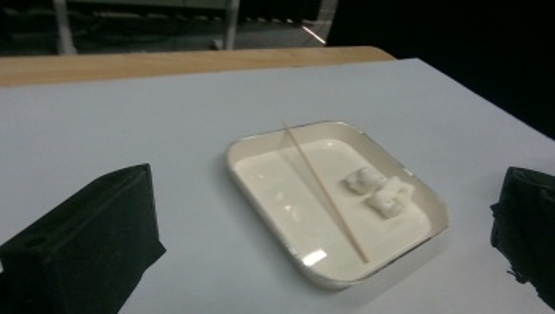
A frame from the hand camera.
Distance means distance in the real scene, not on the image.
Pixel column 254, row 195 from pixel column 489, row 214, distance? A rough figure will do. 23 centimetres
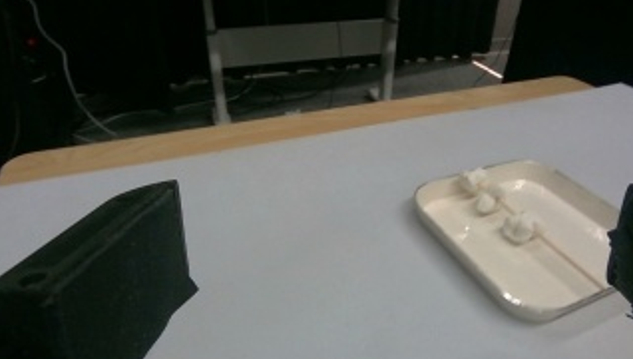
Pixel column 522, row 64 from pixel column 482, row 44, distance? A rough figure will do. 135 centimetres
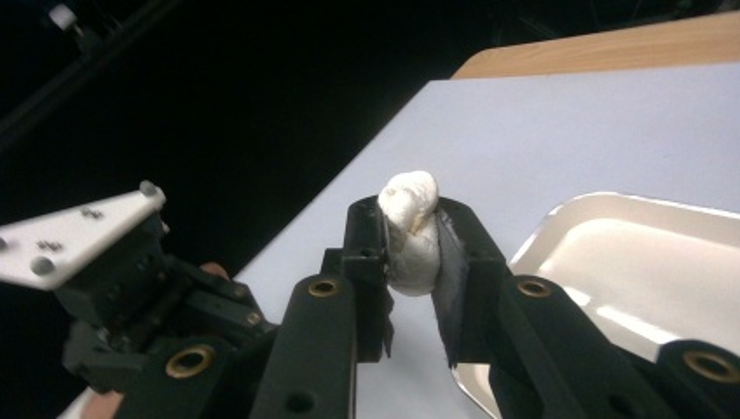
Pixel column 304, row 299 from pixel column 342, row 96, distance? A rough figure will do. 102 centimetres
